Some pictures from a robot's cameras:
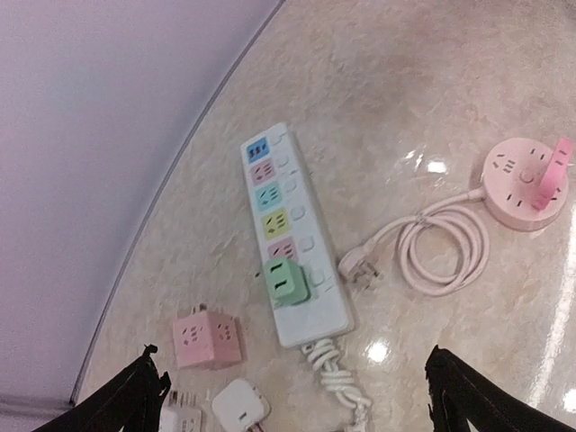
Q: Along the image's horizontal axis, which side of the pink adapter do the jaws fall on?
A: right
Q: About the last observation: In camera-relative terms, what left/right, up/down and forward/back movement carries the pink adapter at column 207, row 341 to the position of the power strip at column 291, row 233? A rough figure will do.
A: right: 92 mm; up: 118 mm; forward: 43 mm
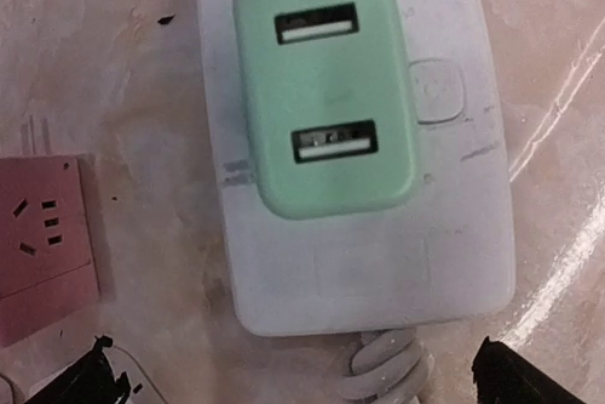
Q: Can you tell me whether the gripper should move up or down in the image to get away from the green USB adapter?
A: down
